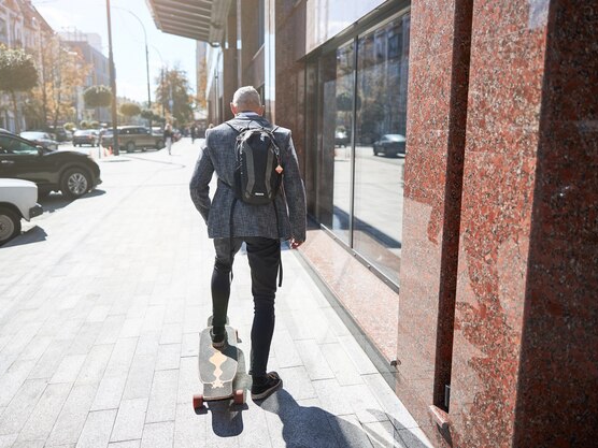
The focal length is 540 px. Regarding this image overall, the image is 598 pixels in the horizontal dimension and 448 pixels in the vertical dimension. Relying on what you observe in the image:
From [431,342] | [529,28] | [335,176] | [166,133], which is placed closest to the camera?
[529,28]

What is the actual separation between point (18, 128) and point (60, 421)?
46.3 m

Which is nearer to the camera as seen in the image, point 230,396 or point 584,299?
point 584,299

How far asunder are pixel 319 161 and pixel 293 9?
2.67 metres

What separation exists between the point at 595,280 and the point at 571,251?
0.55 ft

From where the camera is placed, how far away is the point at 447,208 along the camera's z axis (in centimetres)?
279

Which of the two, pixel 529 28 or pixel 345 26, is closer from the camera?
pixel 529 28

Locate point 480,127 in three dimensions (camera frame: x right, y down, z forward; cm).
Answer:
(81, -43, 241)

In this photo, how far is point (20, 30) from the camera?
64.8 m

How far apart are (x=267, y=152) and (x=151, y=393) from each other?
1818mm

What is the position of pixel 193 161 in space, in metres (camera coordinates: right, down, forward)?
(-5.40, -3.18, 27.49)

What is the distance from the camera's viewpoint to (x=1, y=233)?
8.39 meters

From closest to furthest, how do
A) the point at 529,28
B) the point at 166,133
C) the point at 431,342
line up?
the point at 529,28, the point at 431,342, the point at 166,133

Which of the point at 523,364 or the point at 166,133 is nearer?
the point at 523,364

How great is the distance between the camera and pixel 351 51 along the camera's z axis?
7133 mm

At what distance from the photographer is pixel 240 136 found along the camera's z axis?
3282mm

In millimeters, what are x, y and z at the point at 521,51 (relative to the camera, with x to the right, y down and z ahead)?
(875, -683, 2118)

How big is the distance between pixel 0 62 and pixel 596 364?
44.0 meters

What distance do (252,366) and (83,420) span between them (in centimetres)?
108

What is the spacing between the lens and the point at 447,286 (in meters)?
2.86

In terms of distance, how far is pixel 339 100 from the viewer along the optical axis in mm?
7793

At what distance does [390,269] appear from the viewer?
5955 millimetres

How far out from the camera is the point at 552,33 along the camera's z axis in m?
1.98
